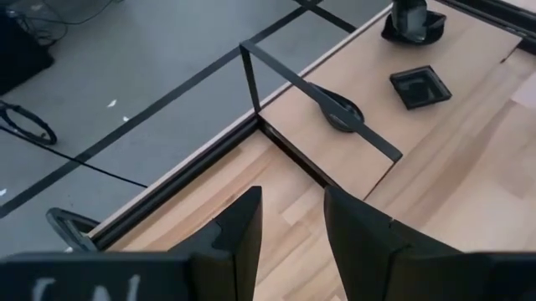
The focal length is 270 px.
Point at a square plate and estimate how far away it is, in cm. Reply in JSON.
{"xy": [421, 89], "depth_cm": 38.4}
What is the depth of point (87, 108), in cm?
163.4
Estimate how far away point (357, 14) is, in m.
1.830
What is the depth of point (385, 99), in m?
0.402
